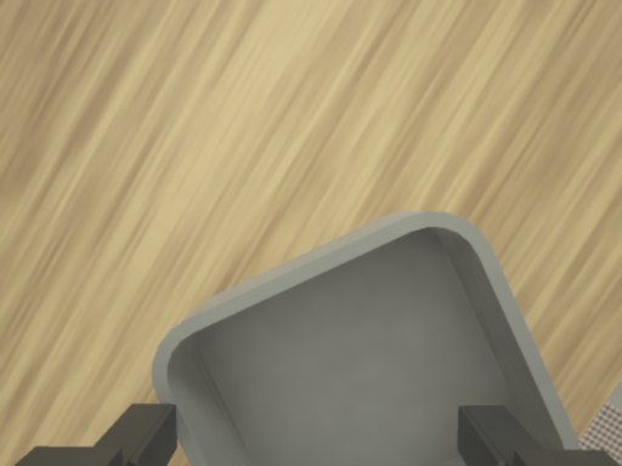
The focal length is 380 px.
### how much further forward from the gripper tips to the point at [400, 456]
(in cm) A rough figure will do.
That'd be 3 cm.

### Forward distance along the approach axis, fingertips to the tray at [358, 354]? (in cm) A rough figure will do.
About 3 cm.

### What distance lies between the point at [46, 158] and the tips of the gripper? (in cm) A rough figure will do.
It's 16 cm.

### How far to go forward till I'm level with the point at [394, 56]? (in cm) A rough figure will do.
Something like 4 cm.

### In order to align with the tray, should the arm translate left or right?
Right, no doubt.

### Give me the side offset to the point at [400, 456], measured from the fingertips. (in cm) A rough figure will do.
Probably 4 cm right.

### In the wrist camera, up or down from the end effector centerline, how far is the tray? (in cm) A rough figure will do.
You need 1 cm up.

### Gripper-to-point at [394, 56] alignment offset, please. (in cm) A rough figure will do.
I'd say 3 cm right and 14 cm up.

